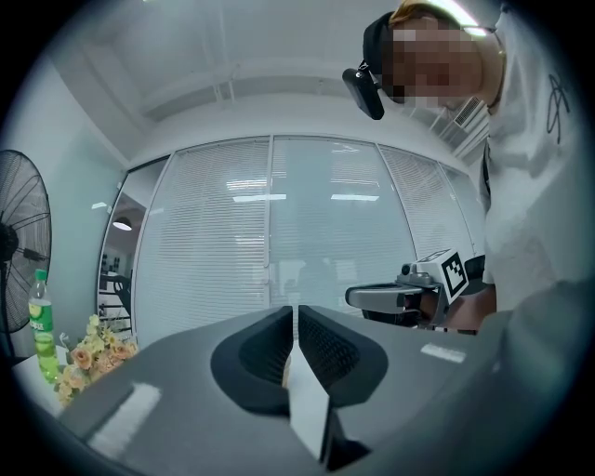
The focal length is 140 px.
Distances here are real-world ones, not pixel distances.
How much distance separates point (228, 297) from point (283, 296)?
1.059ft

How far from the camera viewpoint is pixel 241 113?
4.111 feet

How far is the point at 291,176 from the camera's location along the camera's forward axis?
100.3 cm

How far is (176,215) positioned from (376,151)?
6.307 feet

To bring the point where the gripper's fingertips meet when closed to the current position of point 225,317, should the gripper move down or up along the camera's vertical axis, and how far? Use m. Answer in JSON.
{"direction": "down", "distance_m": 0.404}

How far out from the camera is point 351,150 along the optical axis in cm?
115.3

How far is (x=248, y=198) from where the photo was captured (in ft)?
3.06

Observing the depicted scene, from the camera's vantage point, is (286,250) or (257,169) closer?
(286,250)

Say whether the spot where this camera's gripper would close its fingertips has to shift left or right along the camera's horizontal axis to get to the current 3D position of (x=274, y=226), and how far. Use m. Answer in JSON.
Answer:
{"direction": "left", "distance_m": 0.150}

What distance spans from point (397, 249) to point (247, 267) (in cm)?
101.4

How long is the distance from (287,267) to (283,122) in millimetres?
1448

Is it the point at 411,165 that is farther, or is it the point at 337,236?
the point at 411,165

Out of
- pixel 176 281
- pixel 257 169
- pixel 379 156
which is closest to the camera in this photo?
pixel 176 281

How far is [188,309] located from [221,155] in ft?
4.11

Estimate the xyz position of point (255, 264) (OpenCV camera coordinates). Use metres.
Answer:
(-0.247, 0.154, 0.797)

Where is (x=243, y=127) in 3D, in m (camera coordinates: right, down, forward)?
(-0.553, -1.131, 1.161)

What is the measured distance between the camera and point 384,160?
1.14m

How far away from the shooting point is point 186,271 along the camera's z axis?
76.4cm

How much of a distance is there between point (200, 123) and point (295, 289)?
2.09 metres

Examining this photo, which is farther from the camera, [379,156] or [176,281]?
[379,156]

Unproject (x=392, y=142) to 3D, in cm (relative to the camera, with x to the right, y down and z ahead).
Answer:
(112.7, -113.2, 127.4)

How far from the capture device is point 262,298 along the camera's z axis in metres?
0.74

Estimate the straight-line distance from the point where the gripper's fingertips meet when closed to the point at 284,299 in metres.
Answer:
0.70

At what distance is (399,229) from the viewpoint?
36.43 inches

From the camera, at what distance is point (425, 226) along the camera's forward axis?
3.145ft

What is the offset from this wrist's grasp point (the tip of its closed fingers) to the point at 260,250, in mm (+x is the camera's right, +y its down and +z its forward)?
(-227, 20, 713)

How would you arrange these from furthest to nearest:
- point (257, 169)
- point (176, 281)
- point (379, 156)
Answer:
1. point (379, 156)
2. point (257, 169)
3. point (176, 281)
